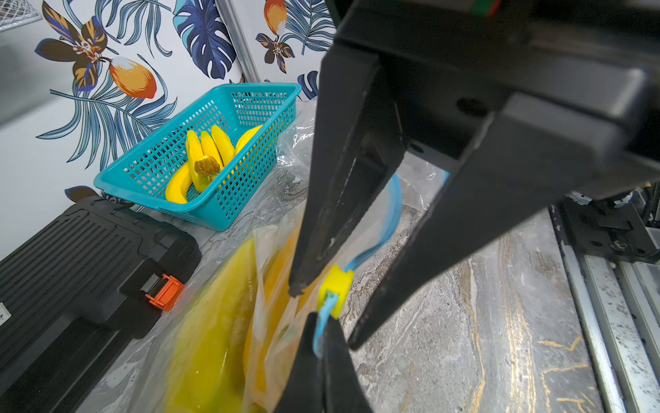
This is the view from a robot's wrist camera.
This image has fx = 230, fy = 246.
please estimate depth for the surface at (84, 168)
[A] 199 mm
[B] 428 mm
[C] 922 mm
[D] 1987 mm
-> [B] 428 mm
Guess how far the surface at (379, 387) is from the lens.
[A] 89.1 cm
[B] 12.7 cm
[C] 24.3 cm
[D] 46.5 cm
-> [C] 24.3 cm
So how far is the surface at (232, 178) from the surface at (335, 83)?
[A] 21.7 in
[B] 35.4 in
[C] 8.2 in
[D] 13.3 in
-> [D] 13.3 in
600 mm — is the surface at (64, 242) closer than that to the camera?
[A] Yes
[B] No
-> [A] Yes
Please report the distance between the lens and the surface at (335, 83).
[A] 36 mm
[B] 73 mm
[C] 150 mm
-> [B] 73 mm
